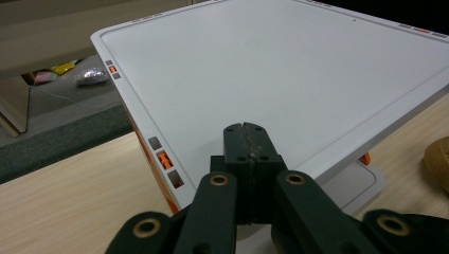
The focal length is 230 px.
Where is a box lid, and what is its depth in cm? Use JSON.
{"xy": [274, 68], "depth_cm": 17.1}
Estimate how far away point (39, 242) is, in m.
0.256
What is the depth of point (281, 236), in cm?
7.2
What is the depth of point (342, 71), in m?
0.161
